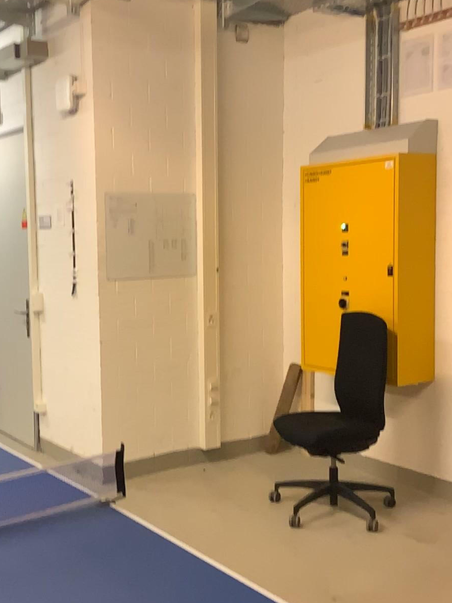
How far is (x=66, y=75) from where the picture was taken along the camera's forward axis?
486 centimetres

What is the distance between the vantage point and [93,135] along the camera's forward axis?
4.84 m

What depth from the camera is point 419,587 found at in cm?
362

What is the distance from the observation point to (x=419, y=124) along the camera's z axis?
471cm

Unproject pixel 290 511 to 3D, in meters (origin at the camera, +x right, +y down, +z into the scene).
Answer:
(0.36, 1.18, 4.59)

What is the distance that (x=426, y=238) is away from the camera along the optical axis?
4686 mm

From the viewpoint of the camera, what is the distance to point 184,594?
1821mm

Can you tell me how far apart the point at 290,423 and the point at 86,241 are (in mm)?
1656

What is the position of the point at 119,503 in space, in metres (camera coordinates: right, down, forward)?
(-0.62, 1.18, 4.70)

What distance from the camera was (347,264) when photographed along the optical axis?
481 cm

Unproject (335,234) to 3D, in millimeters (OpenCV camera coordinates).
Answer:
(649, -398, 4826)

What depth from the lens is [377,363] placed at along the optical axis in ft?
14.8

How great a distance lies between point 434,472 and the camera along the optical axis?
486cm

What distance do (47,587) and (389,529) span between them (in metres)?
2.79
